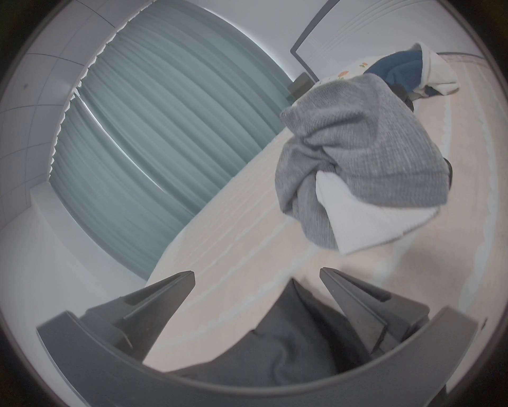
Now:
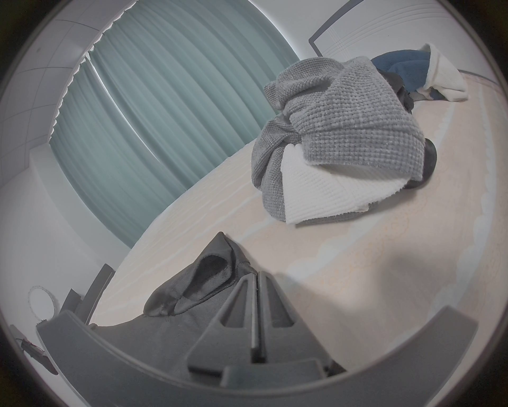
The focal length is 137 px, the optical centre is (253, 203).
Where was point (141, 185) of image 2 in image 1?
[147, 215]
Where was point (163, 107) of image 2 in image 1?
[159, 135]
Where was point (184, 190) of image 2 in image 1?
[192, 215]
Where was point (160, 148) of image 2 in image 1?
[162, 177]
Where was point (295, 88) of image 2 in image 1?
[327, 121]
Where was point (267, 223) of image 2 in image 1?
[315, 253]
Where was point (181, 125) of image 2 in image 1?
[179, 151]
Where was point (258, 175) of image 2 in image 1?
[287, 202]
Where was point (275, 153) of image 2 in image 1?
[306, 181]
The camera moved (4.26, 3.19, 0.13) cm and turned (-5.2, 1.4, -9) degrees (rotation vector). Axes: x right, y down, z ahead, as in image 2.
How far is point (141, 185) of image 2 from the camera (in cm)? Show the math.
Same point in image 1: (147, 215)
Lens distortion: too large to triangulate
Estimated depth ≈ 130.9 cm
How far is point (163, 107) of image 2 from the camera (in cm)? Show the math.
Same point in image 1: (159, 135)
Lens distortion: too large to triangulate
Estimated depth ≈ 97.5 cm
